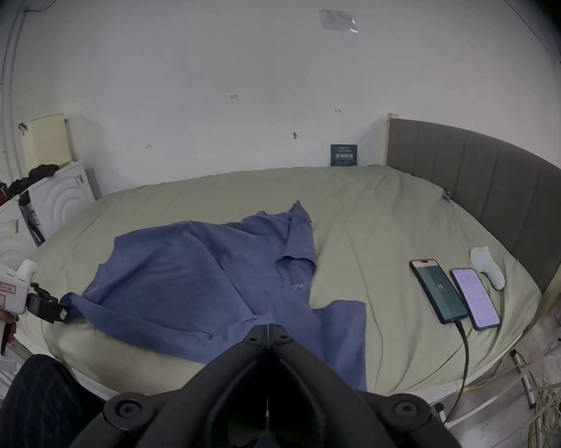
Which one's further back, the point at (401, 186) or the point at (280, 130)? The point at (280, 130)
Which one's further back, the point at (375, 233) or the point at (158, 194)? The point at (158, 194)
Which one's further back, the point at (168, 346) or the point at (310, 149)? The point at (310, 149)
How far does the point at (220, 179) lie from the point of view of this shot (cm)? 102.9 centimeters
